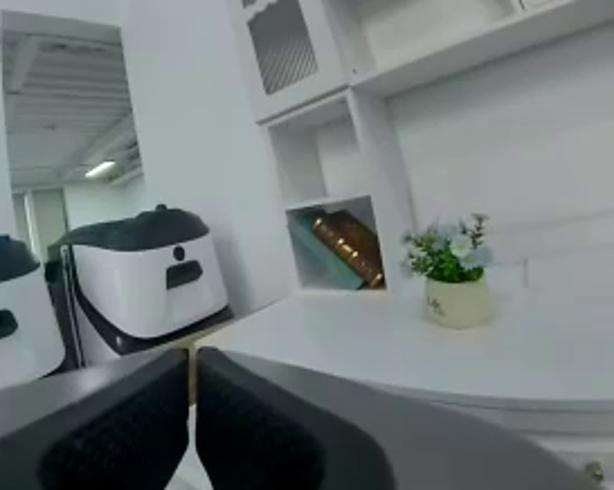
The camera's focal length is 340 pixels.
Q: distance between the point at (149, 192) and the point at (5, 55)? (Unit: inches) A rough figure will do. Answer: About 65 in.
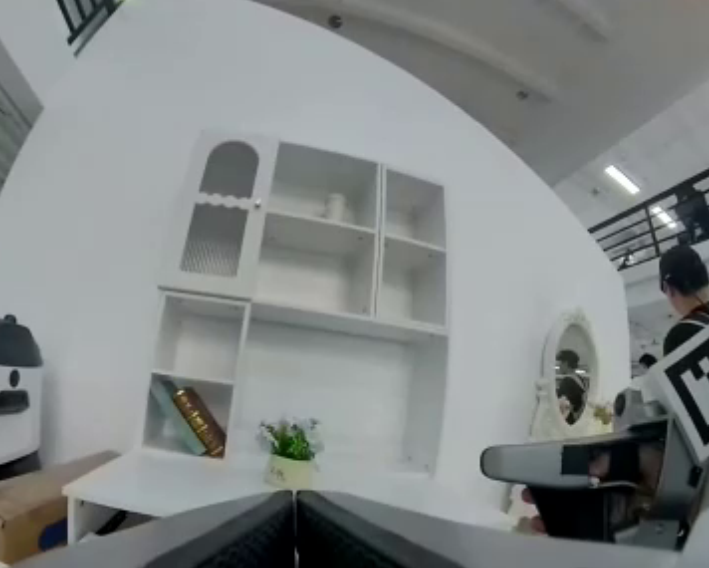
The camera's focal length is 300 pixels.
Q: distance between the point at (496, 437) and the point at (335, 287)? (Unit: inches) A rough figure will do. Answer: About 42 in.
